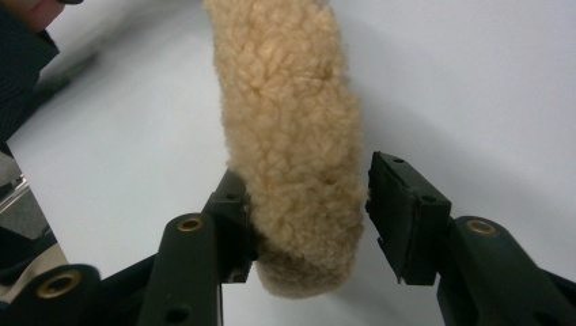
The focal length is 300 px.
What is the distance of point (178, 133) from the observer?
0.223m

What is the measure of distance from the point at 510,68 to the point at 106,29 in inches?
14.42

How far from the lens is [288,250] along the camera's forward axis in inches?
3.24

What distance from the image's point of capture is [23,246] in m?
0.357

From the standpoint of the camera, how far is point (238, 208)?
7.7cm

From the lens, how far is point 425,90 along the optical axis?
19.0cm

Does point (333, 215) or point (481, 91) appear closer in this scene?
point (333, 215)

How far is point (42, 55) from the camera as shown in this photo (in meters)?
0.252

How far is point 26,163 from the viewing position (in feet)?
0.821

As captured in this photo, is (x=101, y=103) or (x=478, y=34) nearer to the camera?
(x=478, y=34)

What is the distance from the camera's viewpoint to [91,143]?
241 mm

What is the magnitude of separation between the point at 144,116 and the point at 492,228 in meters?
0.244

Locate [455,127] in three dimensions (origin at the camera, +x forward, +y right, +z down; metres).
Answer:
(0.174, 0.100, -0.021)

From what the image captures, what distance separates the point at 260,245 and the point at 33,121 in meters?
0.305

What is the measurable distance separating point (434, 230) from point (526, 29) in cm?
19.7

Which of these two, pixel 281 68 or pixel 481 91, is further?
pixel 481 91

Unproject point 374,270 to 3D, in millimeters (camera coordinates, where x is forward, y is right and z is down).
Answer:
(151, 44, 56)

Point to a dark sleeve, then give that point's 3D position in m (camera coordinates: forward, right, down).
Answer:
(21, 67), at (0.246, -0.223, -0.080)
